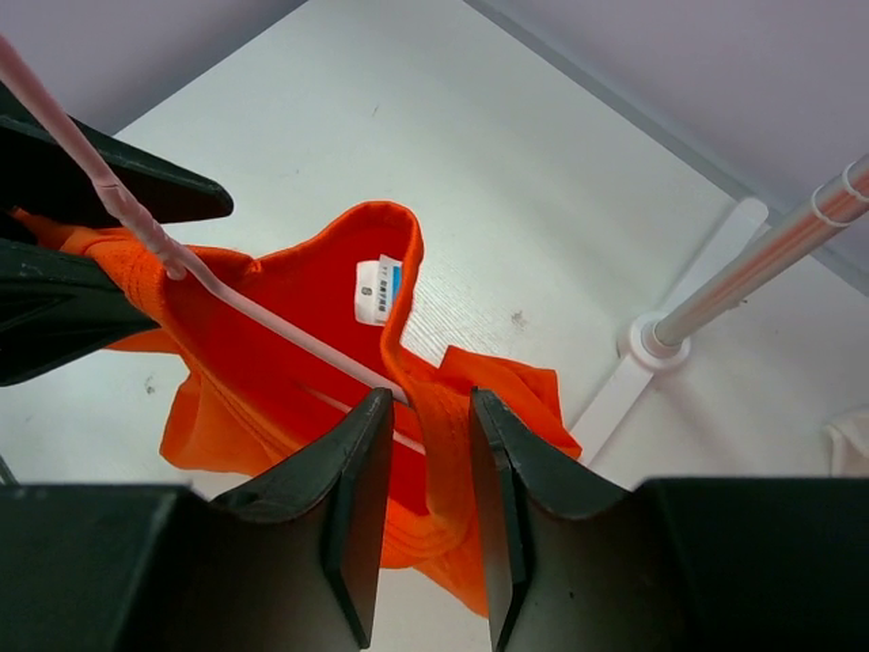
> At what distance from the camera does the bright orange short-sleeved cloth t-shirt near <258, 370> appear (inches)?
It's 6.8 in away.
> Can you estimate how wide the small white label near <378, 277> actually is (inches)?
About 0.6 in, judging by the image.
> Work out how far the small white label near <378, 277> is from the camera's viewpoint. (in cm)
It's 18.6 cm away.
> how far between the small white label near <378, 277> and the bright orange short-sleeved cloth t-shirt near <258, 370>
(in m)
It's about 0.050 m.
